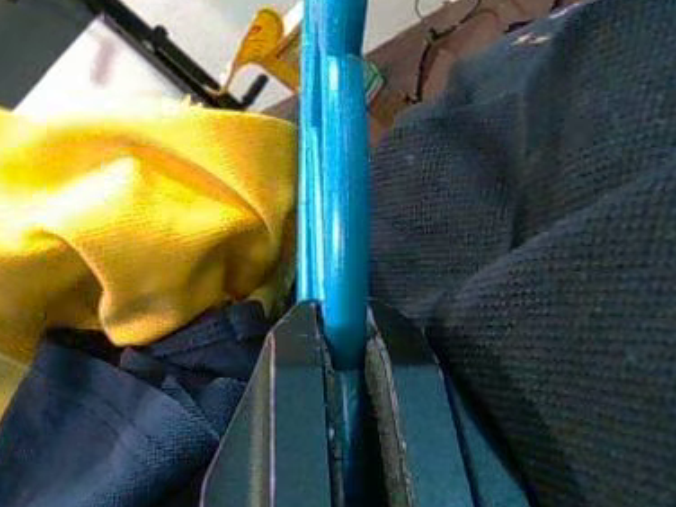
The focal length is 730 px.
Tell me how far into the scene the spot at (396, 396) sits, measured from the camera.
It's 81 millimeters away.
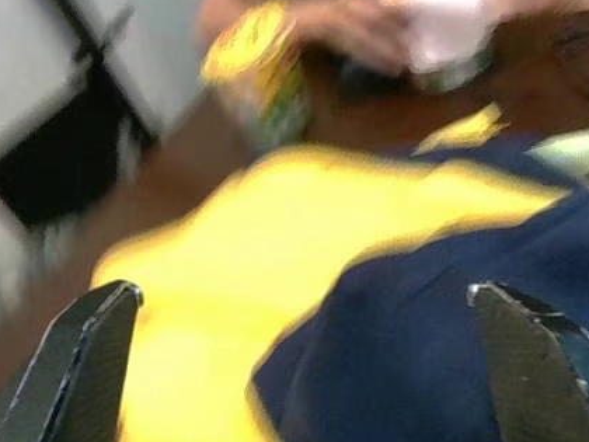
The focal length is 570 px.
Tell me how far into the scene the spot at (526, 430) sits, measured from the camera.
It's 91 millimeters away.
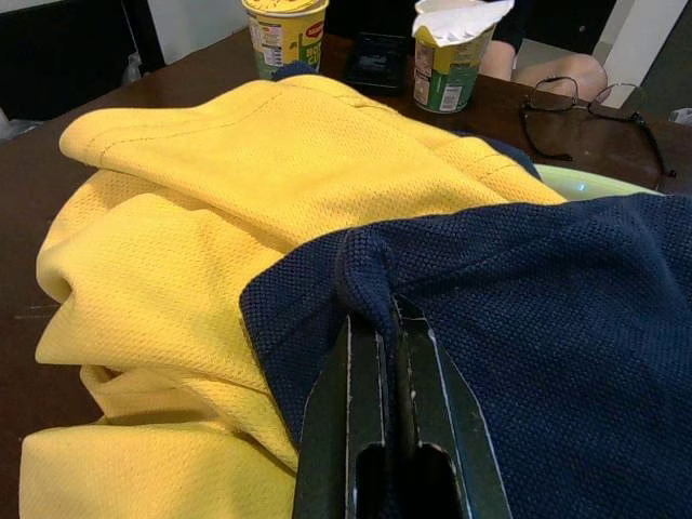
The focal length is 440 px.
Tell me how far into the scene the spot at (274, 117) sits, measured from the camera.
It's 161 millimeters away.
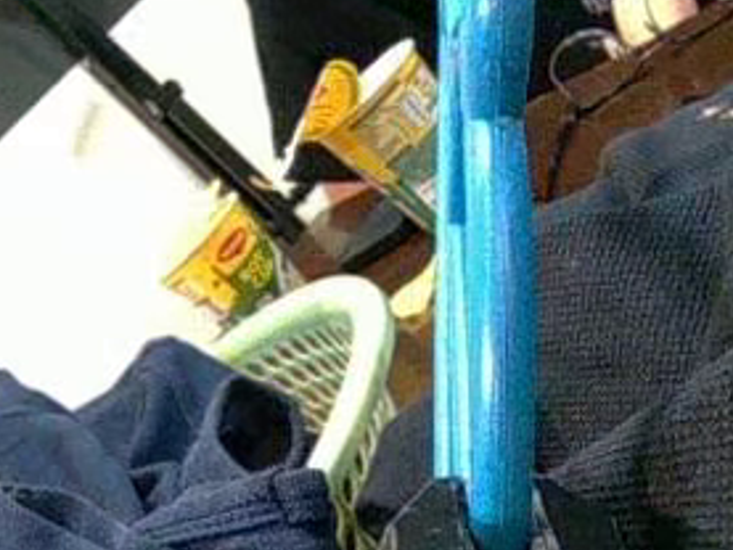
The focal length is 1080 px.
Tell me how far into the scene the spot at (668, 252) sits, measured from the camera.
It's 145 millimeters away.
